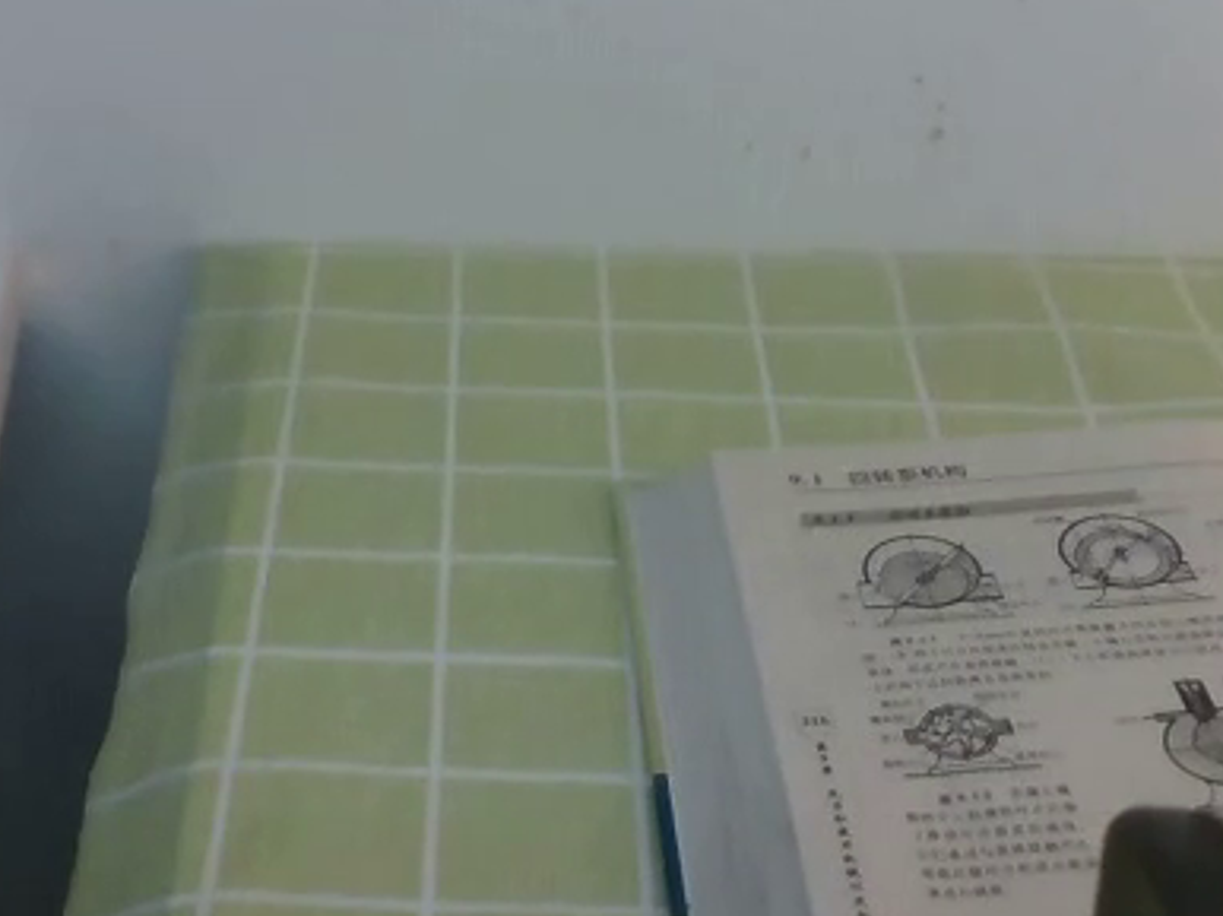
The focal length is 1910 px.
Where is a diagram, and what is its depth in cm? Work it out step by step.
Position in the image: (914, 572)
Endpoints: (864, 581), (980, 567)
Span in the image = √((980 - 864)² + (581 - 567)²) = 117 px
Real span ≈ 3.1 cm
Depth = focal length × real span / span in the image = 1910 × 3.1 / 117 = 50.6 cm
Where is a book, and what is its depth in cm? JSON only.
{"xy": [929, 657], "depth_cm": 47.1}
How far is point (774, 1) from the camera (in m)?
0.618
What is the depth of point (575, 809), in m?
0.455
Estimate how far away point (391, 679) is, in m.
0.492
